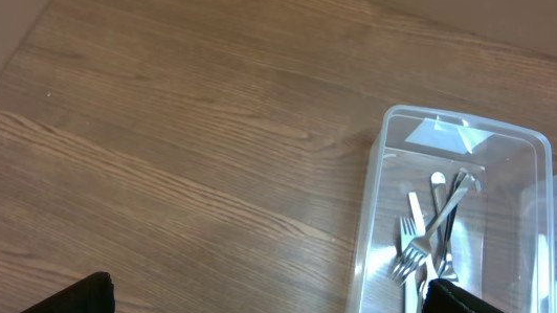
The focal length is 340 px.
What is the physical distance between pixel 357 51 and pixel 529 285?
1.285ft

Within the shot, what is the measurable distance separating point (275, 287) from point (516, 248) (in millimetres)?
316

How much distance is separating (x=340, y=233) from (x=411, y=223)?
96mm

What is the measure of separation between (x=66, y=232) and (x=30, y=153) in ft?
0.426

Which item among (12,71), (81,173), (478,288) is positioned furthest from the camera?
(12,71)

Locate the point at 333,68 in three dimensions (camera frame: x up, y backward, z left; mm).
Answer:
(132, -521, -83)

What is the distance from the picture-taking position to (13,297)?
40.2cm

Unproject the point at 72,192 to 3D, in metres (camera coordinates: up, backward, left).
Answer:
(-0.048, -0.448, 0.277)

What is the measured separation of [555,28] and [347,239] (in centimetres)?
42.1

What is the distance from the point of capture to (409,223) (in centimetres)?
44.6

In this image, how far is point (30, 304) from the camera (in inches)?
15.77

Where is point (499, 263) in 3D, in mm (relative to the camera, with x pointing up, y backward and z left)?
(-137, -432, -283)

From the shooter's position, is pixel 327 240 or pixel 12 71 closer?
pixel 327 240

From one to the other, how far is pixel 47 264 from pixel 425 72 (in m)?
0.589

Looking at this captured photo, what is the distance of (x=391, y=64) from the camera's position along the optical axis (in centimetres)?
52.6

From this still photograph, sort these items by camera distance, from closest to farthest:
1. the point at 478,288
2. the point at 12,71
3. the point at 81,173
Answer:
the point at 478,288 → the point at 81,173 → the point at 12,71

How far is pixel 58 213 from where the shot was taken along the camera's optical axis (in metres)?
0.438

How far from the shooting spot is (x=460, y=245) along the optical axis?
0.438 metres

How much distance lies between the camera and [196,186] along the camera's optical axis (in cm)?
45.4

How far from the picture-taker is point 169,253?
0.425 m

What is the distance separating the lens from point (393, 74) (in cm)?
52.0

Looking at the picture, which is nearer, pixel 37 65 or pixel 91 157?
pixel 91 157

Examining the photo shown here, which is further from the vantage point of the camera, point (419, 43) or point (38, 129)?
point (419, 43)
